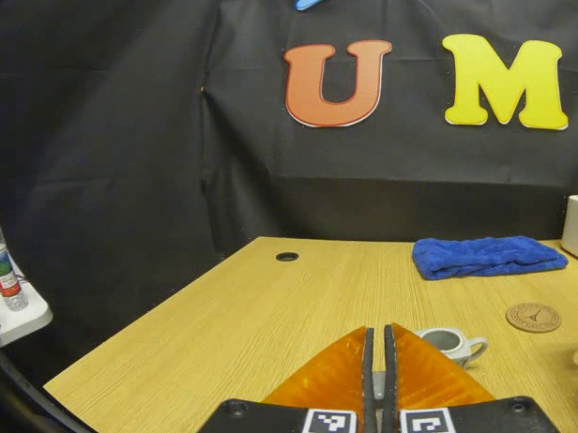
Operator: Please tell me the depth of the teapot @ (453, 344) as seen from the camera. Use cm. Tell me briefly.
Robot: Looks like 24.1 centimeters.
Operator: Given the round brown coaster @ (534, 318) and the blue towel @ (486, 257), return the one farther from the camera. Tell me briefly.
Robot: It's the blue towel.
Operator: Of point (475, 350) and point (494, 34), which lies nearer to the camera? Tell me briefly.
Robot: Pretty sure it's point (475, 350).
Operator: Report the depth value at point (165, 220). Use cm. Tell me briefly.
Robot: Somewhere near 77.7 centimeters.
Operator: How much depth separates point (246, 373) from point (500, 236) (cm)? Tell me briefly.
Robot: Around 30.1 centimeters deeper.
